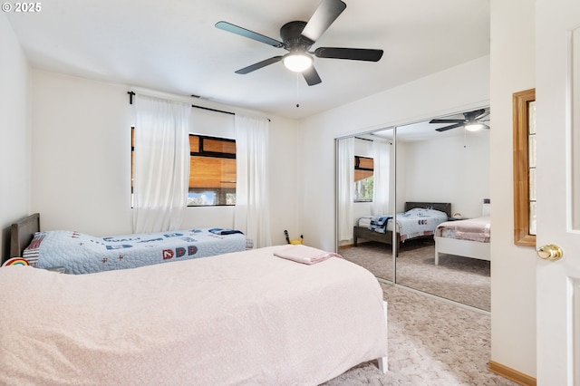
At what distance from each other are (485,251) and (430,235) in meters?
0.61

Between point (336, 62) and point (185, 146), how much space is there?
236cm

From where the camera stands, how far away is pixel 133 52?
8.51ft

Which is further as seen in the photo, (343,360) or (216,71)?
(216,71)

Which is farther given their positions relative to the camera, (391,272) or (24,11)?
(391,272)

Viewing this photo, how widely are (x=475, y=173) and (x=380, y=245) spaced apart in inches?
60.1

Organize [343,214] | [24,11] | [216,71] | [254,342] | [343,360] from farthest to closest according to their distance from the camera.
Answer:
1. [343,214]
2. [216,71]
3. [24,11]
4. [343,360]
5. [254,342]

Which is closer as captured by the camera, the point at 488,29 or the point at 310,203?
the point at 488,29

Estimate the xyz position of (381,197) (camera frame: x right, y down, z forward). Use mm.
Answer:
(1312, 72, 3801)

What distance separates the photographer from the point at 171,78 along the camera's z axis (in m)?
3.20

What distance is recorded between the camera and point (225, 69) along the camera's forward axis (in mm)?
2971

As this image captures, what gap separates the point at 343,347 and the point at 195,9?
8.34 ft

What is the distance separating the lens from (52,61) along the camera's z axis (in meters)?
2.78

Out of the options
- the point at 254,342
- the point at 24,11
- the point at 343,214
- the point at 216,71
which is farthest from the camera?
the point at 343,214

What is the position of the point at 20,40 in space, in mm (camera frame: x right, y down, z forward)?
(-2441, -1382, 2389)

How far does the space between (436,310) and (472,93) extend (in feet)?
7.56

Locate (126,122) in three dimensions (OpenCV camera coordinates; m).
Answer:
(-2.15, -0.92, 3.47)

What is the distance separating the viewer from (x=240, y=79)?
10.6 ft

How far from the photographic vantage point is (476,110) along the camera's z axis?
2787 mm

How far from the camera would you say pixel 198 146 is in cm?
407

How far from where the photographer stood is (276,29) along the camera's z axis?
2.27 meters

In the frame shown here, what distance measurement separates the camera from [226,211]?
430cm

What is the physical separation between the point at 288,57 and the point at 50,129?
2.90 m
